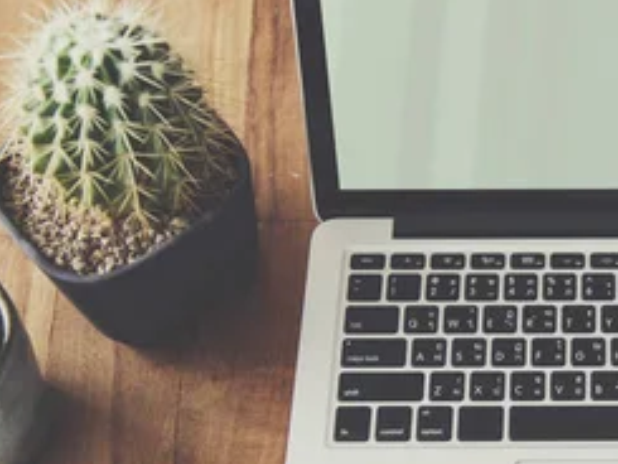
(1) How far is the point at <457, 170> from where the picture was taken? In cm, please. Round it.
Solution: It's 106cm away.
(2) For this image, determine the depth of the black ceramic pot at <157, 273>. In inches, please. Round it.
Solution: Roughly 40in.
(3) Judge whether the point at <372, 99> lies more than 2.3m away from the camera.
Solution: no
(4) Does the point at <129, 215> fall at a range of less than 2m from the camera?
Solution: yes
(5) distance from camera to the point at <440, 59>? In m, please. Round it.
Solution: The point at <440, 59> sits about 1.03m away.
